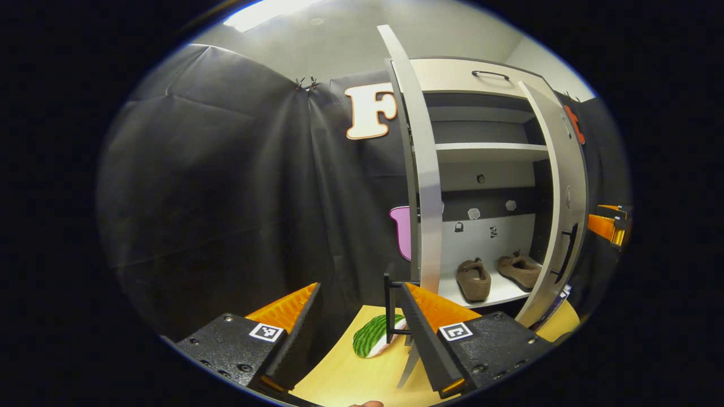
proximity winner the white shoe cabinet at pixel [486, 147] vs the surface at [298, 196]:
white shoe cabinet at pixel [486, 147]
viewer distance to the surface at [385, 166] (cm):
61.7
point-to-point distance the surface at [232, 163]–the surface at [385, 166] (cm):
48.2
farther one between the surface at [428, 134] and the surface at [302, 329]:
surface at [428, 134]
estimated 3D distance, the white shoe cabinet at pixel [486, 147] to the surface at [302, 329] (cm):
43.9
